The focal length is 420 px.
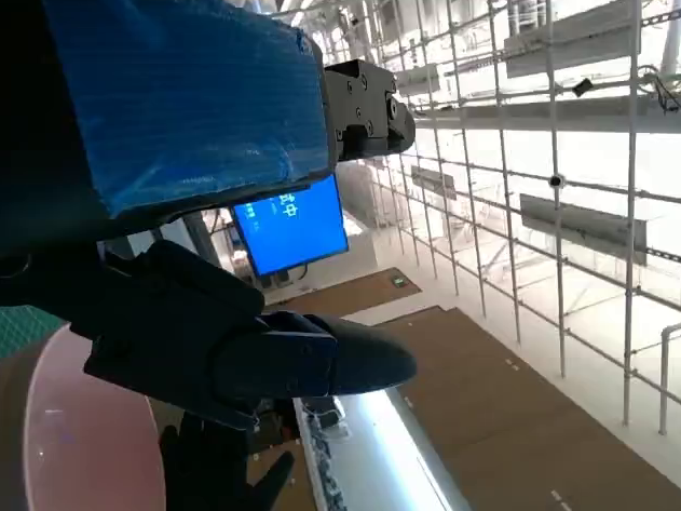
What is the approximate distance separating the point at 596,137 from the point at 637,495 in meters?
1.978

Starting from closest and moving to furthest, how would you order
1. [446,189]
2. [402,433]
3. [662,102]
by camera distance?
[662,102] → [402,433] → [446,189]

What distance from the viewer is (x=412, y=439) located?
108.32 inches

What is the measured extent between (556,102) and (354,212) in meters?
3.231

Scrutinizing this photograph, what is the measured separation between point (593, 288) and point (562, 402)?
0.848 meters

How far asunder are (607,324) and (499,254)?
3.538 feet

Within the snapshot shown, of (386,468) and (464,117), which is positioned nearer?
(386,468)

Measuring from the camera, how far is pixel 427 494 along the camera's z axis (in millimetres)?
2437

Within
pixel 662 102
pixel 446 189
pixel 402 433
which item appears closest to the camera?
pixel 662 102

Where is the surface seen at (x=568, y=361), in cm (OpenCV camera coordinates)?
(170.8, 79.4, 316.1)

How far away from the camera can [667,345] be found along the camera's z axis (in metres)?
2.565

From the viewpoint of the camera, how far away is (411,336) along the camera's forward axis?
3.713 metres

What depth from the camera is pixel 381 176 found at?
547.0 cm

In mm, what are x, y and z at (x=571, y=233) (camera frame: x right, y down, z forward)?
(1631, -153, 2982)

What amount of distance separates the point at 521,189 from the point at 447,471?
85.61 inches

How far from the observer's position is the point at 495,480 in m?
2.303

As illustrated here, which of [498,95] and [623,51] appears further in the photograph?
[498,95]

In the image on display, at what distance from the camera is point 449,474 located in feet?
7.918

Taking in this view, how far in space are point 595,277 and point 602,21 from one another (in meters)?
1.619

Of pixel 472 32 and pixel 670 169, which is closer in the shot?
pixel 670 169

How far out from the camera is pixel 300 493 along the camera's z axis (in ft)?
8.081

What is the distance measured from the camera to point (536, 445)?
96.54 inches

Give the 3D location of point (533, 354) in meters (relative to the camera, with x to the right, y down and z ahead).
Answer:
(1.530, 0.787, 3.343)
